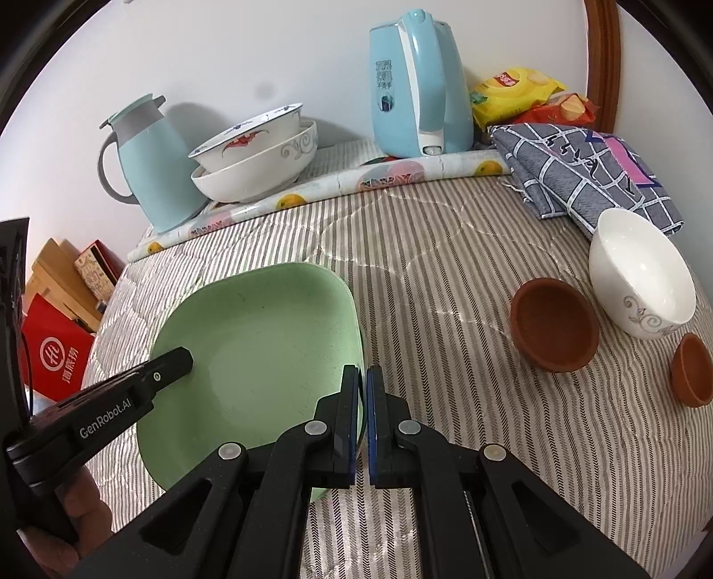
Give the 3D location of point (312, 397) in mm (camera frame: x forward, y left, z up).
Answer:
(147, 28, -53)

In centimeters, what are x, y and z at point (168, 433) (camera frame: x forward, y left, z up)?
(12.4, 12.0, -8.0)

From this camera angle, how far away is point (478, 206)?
26.2 centimetres

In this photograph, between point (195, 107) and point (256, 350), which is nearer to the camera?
point (256, 350)

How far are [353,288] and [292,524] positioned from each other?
0.197 meters

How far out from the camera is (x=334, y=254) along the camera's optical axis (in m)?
0.258

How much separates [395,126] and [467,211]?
149 millimetres

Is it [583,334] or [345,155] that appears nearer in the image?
[583,334]

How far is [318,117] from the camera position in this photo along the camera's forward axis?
0.384 m

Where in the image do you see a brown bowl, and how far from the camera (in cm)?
[555, 325], 16.1 cm

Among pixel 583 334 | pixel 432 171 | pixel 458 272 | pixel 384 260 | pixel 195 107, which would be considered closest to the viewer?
pixel 583 334

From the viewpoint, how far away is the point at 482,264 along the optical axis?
0.721ft

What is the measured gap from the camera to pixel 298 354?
0.536 feet

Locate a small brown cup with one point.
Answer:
[693,370]

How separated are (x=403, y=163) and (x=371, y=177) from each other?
0.135 feet

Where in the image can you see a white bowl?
[642, 276]

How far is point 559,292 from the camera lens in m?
0.161

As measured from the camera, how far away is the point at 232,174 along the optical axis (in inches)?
10.49

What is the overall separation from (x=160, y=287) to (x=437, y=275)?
1.124 ft

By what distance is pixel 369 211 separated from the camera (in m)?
0.285
